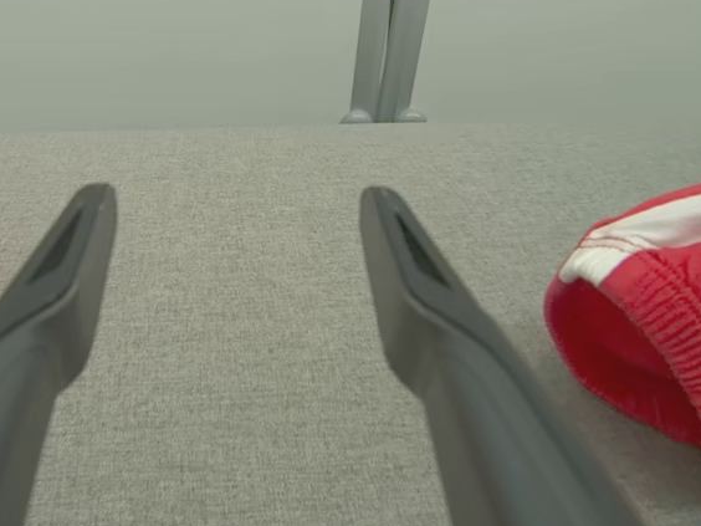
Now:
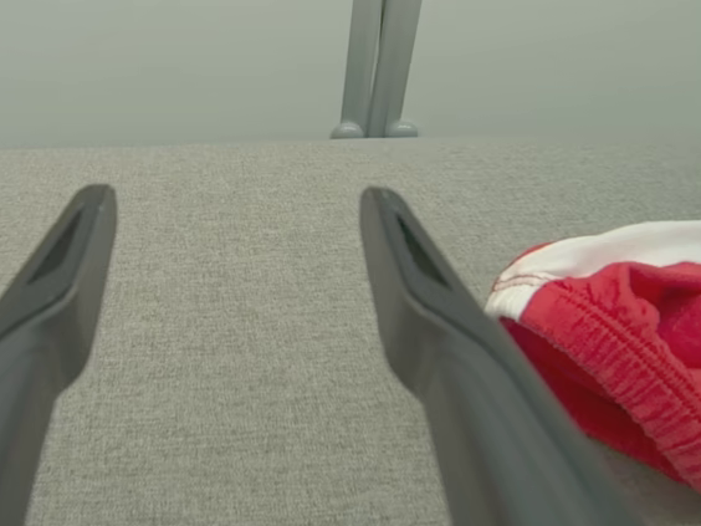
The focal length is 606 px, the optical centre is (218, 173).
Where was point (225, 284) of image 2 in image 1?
[243, 256]
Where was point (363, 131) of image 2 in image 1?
[372, 117]
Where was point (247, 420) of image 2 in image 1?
[268, 380]
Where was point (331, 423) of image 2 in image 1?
[347, 383]
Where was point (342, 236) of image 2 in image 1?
[355, 213]
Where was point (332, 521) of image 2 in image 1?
[349, 470]
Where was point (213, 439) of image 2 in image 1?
[235, 396]
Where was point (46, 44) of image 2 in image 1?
[60, 31]
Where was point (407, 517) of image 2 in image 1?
[419, 468]
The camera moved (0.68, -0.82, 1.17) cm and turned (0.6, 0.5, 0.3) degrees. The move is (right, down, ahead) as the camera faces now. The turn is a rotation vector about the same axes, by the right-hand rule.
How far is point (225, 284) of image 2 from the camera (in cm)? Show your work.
In image 1: (243, 256)
Lens distortion: small
Without the rotation = (243, 256) rotated by (-0.6, -0.5, -0.3) degrees = (238, 262)
Shift in y = 262 - 284 = -22 px
Pixels from centre = 262 - 173 = 89 px
Depth = (focal length * move down - pixels from centre * move ahead) / shift = (606 * (-0.82) - 89 * 1.17) / (-22) = (-496.92 - 104.13) / (-22) = -601.05 / (-22) = 27.3 cm
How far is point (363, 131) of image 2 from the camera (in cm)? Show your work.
In image 1: (372, 117)
Lens distortion: small
Without the rotation = (372, 117) rotated by (-0.6, -0.5, -0.3) degrees = (366, 123)
Shift in y = 123 - 131 = -8 px, too small to triangulate
Estimated depth ≈ 74.2 cm
